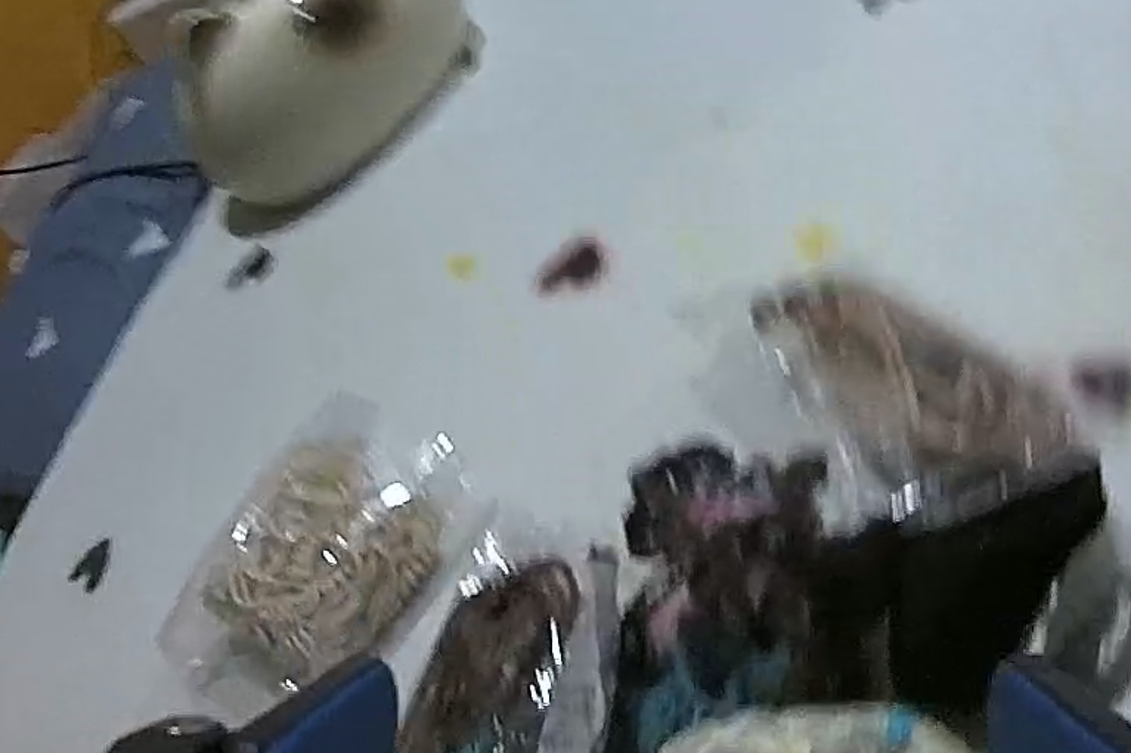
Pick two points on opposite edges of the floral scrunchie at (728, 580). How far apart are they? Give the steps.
Actual span ≈ 4.2 cm
Edges: (631, 606), (811, 615)
Span in pixels = √((811 − 631)² + (615 − 606)²) = 180 px
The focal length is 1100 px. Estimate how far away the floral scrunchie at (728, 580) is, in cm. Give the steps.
Distance = focal length × actual span ÷ span in pixels = 1100 × 4.2 ÷ 180 = 25.7 cm
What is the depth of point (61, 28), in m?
1.084
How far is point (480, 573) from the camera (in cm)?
35.9
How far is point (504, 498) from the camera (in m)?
0.378
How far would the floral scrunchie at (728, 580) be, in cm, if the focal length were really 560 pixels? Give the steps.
Distance = focal length × actual span ÷ span in pixels = 560 × 4.2 ÷ 180 = 13.1 cm
